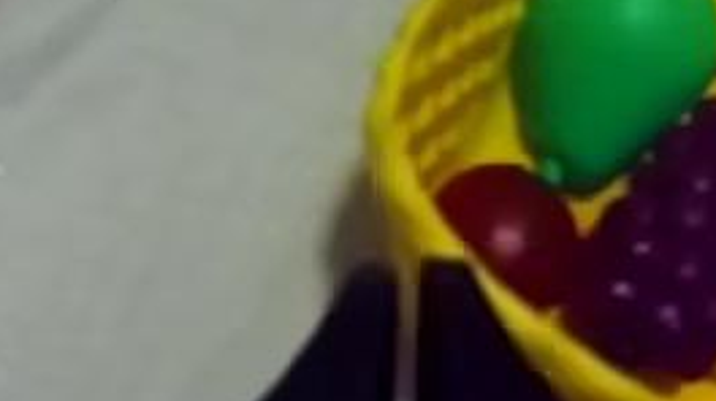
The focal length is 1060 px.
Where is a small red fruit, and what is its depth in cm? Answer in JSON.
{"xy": [508, 226], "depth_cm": 28.5}
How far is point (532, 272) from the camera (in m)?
0.28
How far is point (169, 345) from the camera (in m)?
0.28
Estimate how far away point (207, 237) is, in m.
0.30
